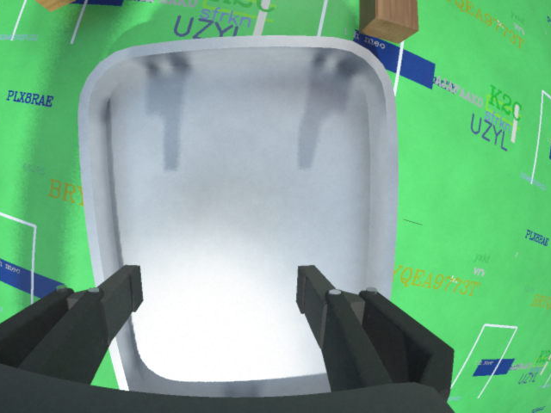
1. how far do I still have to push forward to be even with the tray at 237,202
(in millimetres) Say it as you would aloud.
Sixty-eight millimetres.
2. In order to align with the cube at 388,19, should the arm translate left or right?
Right.
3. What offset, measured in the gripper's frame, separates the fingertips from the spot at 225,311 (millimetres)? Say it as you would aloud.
One millimetre to the right, fifty millimetres down and sixty-nine millimetres forward.
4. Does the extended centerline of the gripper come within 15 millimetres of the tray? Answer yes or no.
No.
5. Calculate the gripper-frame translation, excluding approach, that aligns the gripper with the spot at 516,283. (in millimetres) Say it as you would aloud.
Three hundred four millimetres to the right and fifty millimetres down.
